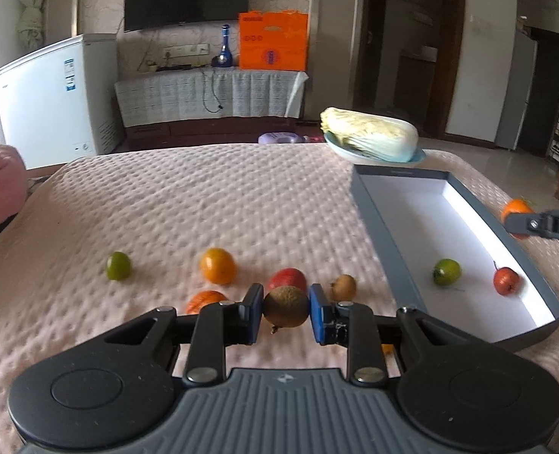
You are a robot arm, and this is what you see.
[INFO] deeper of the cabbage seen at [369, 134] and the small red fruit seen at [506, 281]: cabbage
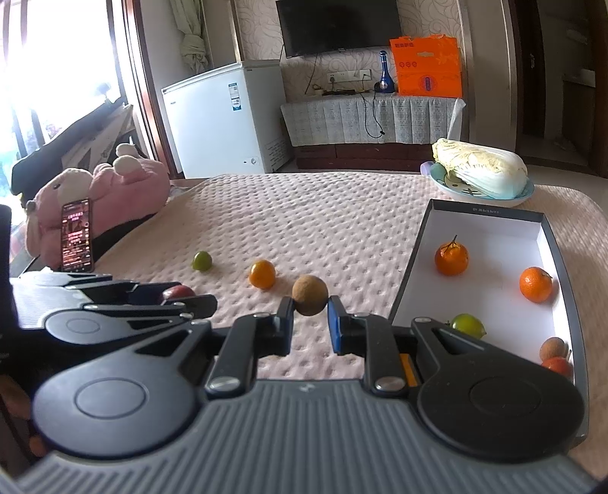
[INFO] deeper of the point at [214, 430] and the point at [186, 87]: point at [186, 87]
